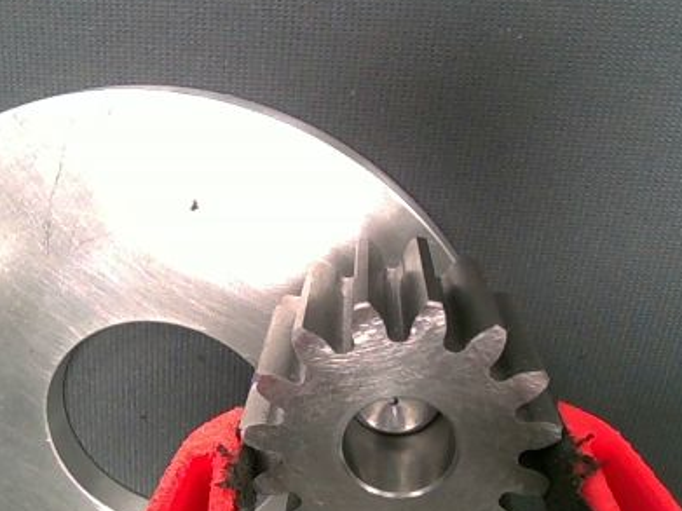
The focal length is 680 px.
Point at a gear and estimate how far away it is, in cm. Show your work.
Location: (360, 389)
Edge pixels: (256, 481), (527, 340)
Size in the image = sqrt((527 - 256)^2 + (481 - 340)^2) = 305 px
True size: about 3.9 cm
Distance = focal length * true size / size in the image = 680 * 3.9 / 305 = 8.7 cm
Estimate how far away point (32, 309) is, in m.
0.123
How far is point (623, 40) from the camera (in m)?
0.107
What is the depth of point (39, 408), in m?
0.132
